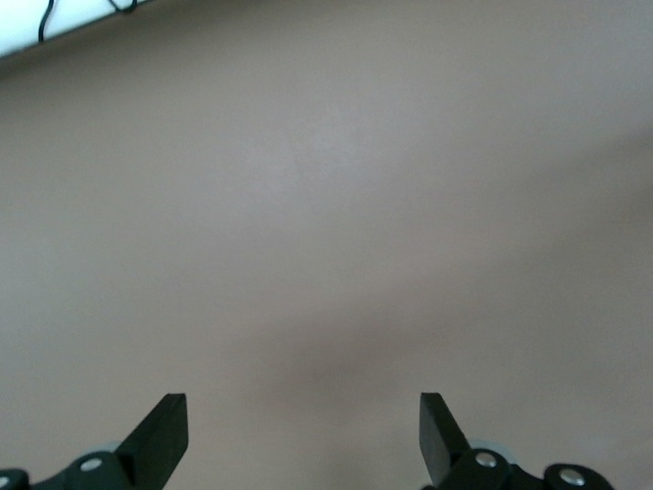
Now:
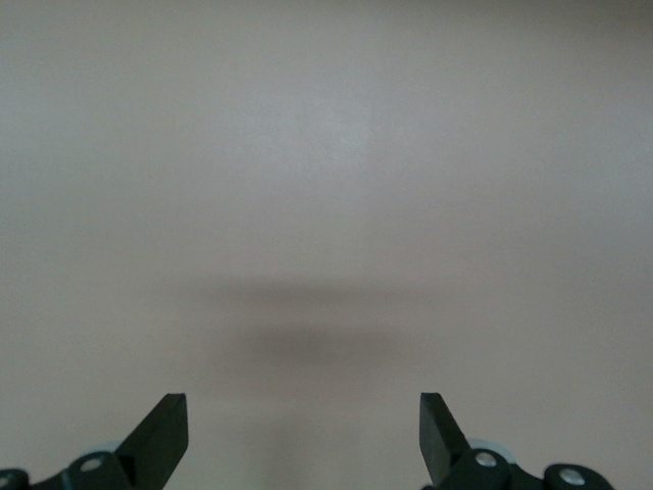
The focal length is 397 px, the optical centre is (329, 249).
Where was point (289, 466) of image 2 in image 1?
[344, 475]
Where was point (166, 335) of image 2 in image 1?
[188, 396]
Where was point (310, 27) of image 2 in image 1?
[205, 82]
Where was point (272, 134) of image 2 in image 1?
[209, 185]
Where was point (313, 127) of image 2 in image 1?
[241, 165]
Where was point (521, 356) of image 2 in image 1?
[515, 293]
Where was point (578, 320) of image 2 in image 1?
[552, 239]
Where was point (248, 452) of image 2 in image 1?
[302, 476]
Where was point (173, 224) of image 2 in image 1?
[157, 295]
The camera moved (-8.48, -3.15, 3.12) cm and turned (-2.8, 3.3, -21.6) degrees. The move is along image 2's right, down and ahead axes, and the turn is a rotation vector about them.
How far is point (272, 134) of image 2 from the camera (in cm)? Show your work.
Match in image 1: (209, 185)
Lens distortion: small
Corrected for the turn = (209, 185) rotated by (2.8, -3.3, 21.6) degrees = (219, 119)
Parallax in x = 219 - 272 = -53 px
Pixels from centre = 219 - 329 = -110 px
Depth = (focal length * move right - pixels from centre * move ahead) / parallax = (397 * (-8.48) - (-110) * 3.12) / (-53) = (-3366.56 - (-343.2)) / (-53) = -3023.36 / (-53) = 57.0 cm
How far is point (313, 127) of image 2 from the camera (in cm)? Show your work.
Match in image 1: (241, 165)
Lens distortion: small
Corrected for the turn = (241, 165) rotated by (2.8, -3.3, 21.6) degrees = (258, 112)
Parallax in x = 258 - 313 = -55 px
Pixels from centre = 258 - 329 = -71 px
Depth = (focal length * move right - pixels from centre * move ahead) / parallax = (397 * (-8.48) - (-71) * 3.12) / (-55) = (-3366.56 - (-221.52)) / (-55) = -3145.04 / (-55) = 57.2 cm
